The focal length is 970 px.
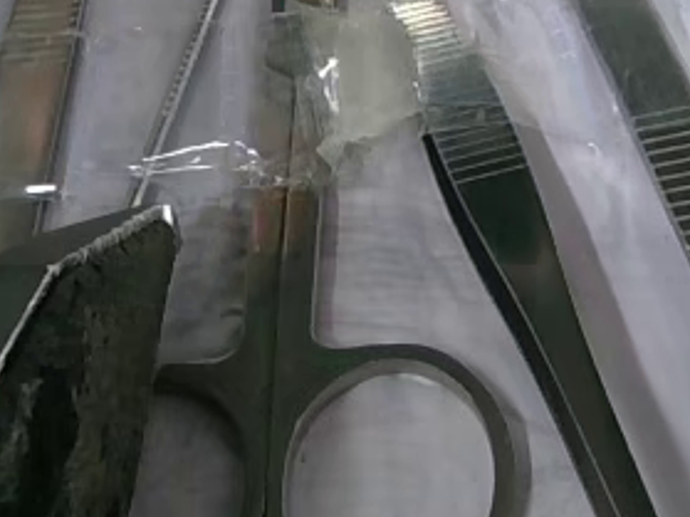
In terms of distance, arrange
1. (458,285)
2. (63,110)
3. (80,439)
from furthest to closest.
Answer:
(63,110) > (458,285) > (80,439)

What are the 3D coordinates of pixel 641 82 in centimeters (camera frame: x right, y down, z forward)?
(3.5, -2.1, 11.2)

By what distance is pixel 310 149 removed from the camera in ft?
0.371

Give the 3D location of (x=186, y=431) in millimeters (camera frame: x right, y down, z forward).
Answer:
(-15, 16, 95)

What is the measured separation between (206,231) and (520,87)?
0.041 meters

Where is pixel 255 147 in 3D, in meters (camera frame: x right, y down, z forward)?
(-0.010, -0.013, 0.114)

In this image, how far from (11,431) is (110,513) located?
0.75 inches

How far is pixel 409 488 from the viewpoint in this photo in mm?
88

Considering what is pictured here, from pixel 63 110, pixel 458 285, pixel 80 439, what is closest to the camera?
pixel 80 439

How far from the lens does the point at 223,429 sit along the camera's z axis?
0.308 ft

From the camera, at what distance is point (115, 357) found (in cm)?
8.6

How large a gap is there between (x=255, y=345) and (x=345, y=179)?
0.075ft

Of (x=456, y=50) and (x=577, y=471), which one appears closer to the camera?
(x=577, y=471)

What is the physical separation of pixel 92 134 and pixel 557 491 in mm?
68

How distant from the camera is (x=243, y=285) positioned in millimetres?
103

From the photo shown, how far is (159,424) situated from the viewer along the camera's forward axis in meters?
0.096

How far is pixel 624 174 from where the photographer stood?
10.5 centimetres

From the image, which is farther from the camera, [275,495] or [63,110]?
[63,110]

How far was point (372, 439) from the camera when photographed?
0.091 metres

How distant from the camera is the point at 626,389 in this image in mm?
91

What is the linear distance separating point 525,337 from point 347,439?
0.78 inches

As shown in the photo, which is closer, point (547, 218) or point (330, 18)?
point (547, 218)

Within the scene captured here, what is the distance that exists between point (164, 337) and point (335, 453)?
22 mm
